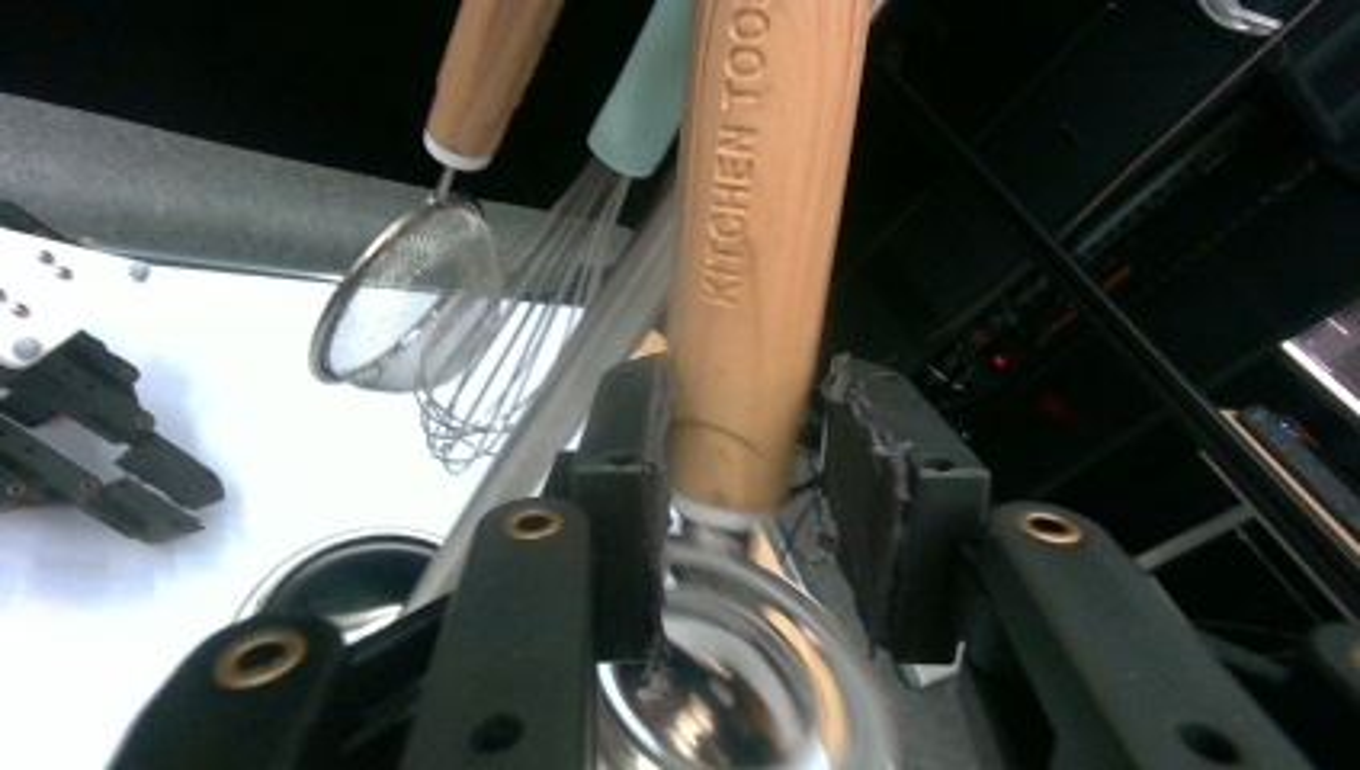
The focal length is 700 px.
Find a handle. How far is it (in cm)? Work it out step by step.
Location: (755, 242)
Opposite edges: (678, 238), (831, 259)
Span in pixels = √((831 - 678)² + (259 - 238)²) = 154 px
Actual span ≈ 2.1 cm
Depth = focal length · actual span / span in pixels = 700 · 2.1 / 154 = 9.5 cm
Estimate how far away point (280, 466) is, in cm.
38.5
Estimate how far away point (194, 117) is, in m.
1.146
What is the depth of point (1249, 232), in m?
1.522
